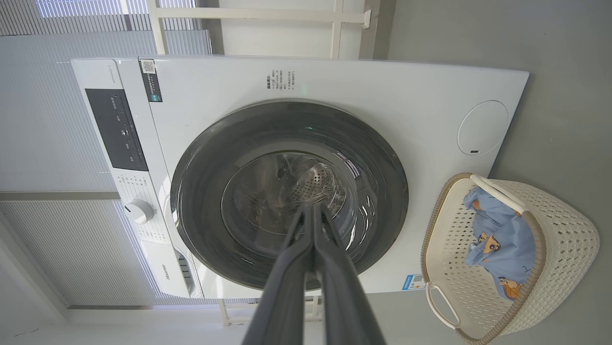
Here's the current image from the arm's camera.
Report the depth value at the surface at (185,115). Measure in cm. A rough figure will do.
~39 cm
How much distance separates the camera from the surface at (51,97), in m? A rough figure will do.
~1.14 m
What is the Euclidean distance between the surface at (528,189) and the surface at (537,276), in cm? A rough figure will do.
~14 cm
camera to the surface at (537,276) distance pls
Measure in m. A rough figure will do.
~0.29 m
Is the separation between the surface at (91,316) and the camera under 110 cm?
No
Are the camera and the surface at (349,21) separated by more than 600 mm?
Yes
